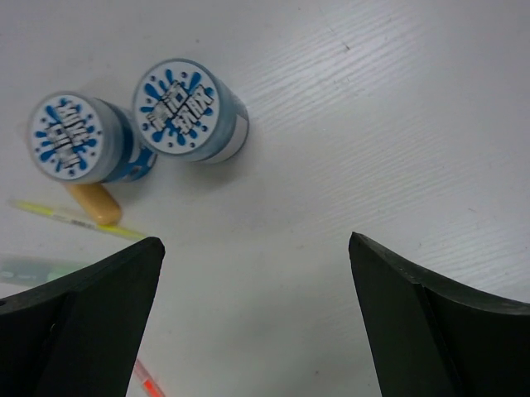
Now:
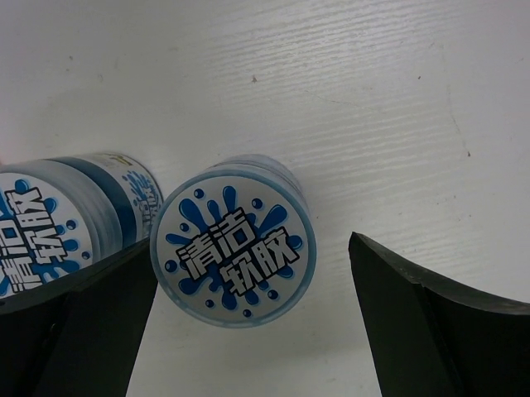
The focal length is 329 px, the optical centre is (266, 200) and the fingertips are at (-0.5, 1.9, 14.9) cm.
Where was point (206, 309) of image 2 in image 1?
[169, 149]
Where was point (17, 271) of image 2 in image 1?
[64, 154]
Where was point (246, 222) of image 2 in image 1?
[180, 87]
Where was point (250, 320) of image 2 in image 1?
[195, 150]
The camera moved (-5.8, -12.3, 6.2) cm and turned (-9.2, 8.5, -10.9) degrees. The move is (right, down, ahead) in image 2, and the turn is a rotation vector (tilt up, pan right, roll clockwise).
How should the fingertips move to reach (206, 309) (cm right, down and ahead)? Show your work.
In image 1: (169, 149)
Lens distortion: small
Corrected for the turn = (169, 149) rotated by (9.2, -8.5, 10.9) degrees = (126, 64)
Parallax in y = 64 - 309 = -245 px
Pixels from centre = 64 - 200 = -136 px
Depth = (focal length × move down - pixels from centre × move ahead) / parallax = (329 × (-12.3) - (-136) × 6.2) / (-245) = (-4046.7 - (-843.2)) / (-245) = -3203.5 / (-245) = 13.1 cm
Right of the camera = (x - centre x) × depth / focal length = (206 - 266) × 13.1 / 329 = -2.4 cm
Down from the camera = (y - centre y) × depth / focal length = (309 - 200) × 13.1 / 329 = 4.3 cm
From the fingertips = (right, down, depth) - fingertips = (-2.4, 4.3, 13.1) - (-0.5, 1.9, 14.9) = (-1.9, 2.4, -1.8) cm
If I closed now, would that point be between the fingertips? maybe
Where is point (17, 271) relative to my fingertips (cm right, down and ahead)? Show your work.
In image 1: (64, 154)
Lens distortion: small
Corrected for the turn = (64, 154) rotated by (9.2, -8.5, 10.9) degrees = (-3, 40)
Parallax in y = 40 - 271 = -231 px
Pixels from centre = 40 - 200 = -160 px
Depth = (focal length × move down - pixels from centre × move ahead) / parallax = (329 × (-12.3) - (-160) × 6.2) / (-231) = (-4046.7 - (-992)) / (-231) = -3054.7 / (-231) = 13.2 cm
Right of the camera = (x - centre x) × depth / focal length = (17 - 266) × 13.2 / 329 = -10.0 cm
Down from the camera = (y - centre y) × depth / focal length = (271 - 200) × 13.2 / 329 = 2.8 cm
From the fingertips = (right, down, depth) - fingertips = (-10.0, 2.8, 13.2) - (-0.5, 1.9, 14.9) = (-9.5, 0.9, -1.7) cm
If I closed now, would that point be between the fingertips? no
